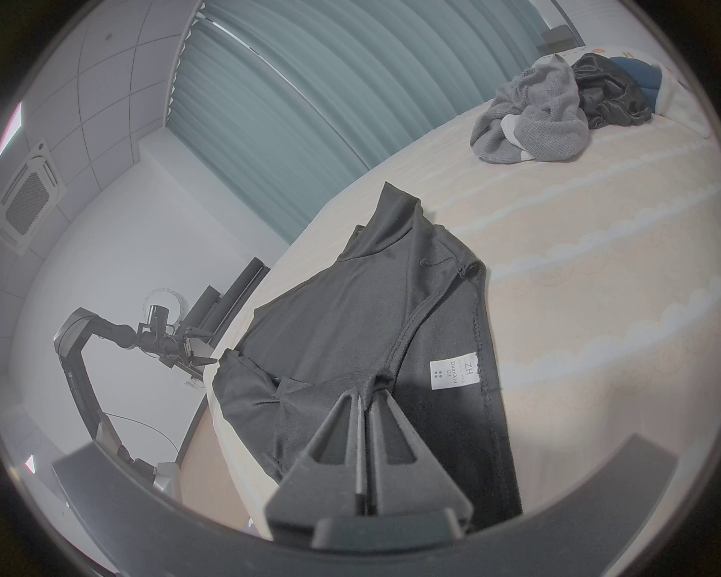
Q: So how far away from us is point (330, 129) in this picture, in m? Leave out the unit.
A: 1.297
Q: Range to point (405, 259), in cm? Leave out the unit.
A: 21.7
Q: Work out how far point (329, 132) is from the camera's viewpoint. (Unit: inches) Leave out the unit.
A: 51.9
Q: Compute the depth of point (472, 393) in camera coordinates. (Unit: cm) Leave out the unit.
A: 9.4
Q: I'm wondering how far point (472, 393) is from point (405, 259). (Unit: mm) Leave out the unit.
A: 155
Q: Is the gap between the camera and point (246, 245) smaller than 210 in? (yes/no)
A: Yes
